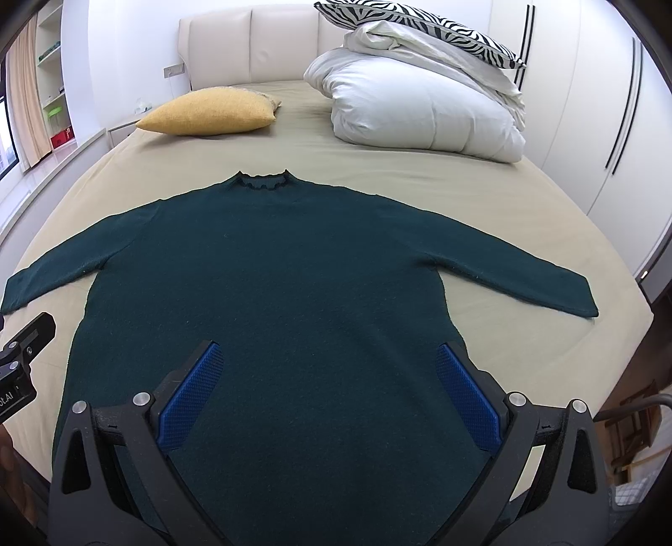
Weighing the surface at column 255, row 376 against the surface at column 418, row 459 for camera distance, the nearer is the surface at column 418, row 459.
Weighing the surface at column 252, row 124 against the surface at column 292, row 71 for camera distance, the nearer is the surface at column 252, row 124.
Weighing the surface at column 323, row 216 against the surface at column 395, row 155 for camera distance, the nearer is the surface at column 323, row 216.
